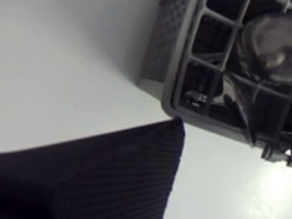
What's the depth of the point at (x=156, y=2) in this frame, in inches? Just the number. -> 9.3
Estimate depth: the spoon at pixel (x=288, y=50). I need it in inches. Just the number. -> 4.3
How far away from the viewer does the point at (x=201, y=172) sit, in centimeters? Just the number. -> 25.8
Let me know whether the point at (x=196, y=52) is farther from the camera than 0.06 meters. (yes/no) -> yes
